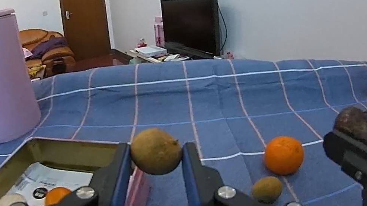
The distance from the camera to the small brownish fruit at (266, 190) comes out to 7.1 in.
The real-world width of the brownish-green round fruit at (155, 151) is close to 1.1 in.
